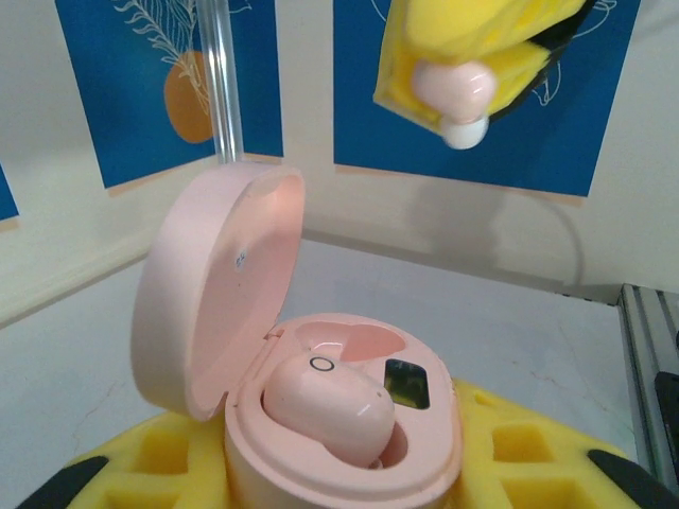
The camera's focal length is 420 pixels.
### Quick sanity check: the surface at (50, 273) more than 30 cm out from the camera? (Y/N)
Y

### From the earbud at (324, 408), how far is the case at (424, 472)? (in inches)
0.7 in

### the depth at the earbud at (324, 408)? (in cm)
6.8 cm

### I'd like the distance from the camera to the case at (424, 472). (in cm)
6.3 cm

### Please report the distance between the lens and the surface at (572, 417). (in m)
0.400 m

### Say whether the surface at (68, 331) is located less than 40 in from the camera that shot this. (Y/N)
Y

